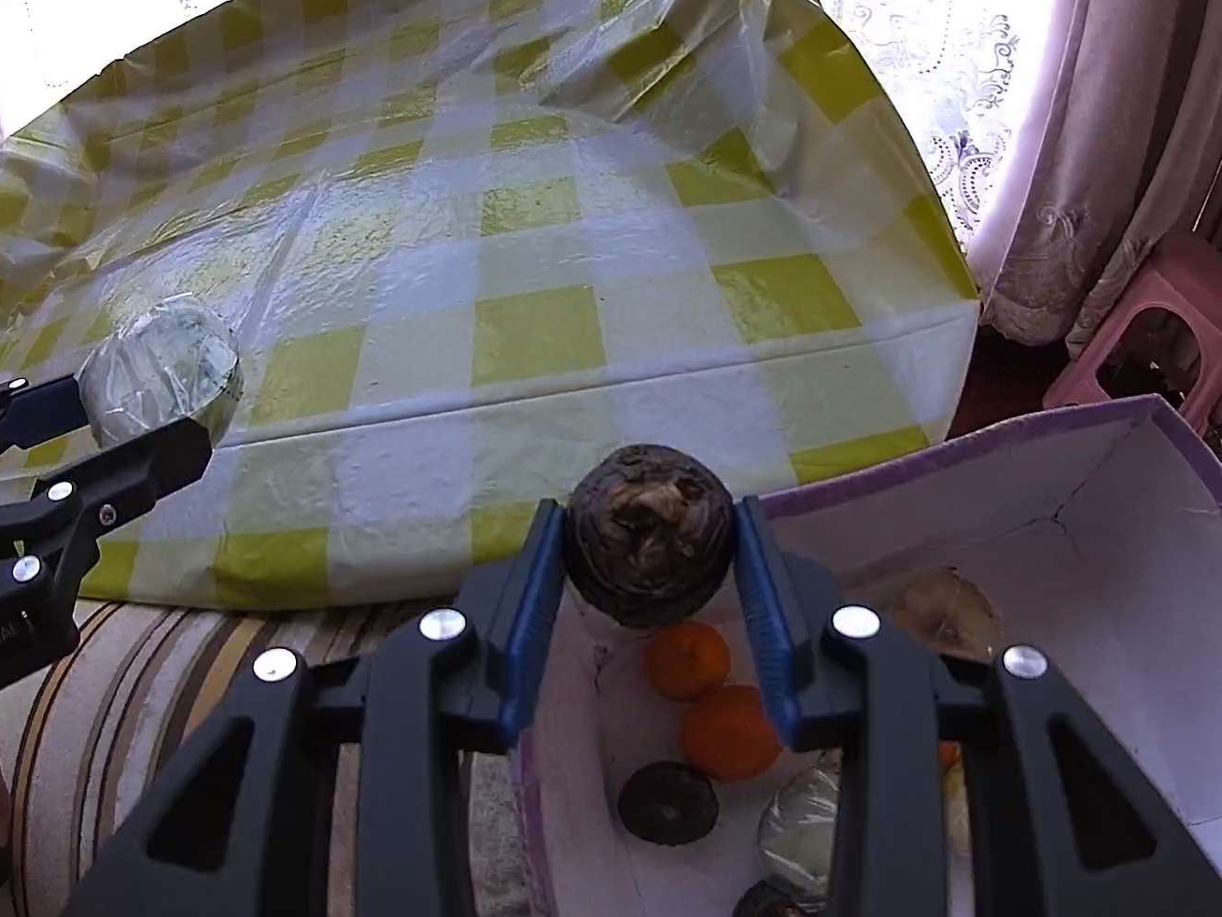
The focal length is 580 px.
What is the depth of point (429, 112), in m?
0.437
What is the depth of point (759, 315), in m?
0.248
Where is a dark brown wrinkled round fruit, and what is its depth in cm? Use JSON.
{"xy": [652, 537], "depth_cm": 10.6}
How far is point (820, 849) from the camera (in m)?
0.159
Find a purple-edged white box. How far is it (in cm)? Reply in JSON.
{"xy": [1113, 545], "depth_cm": 23.8}
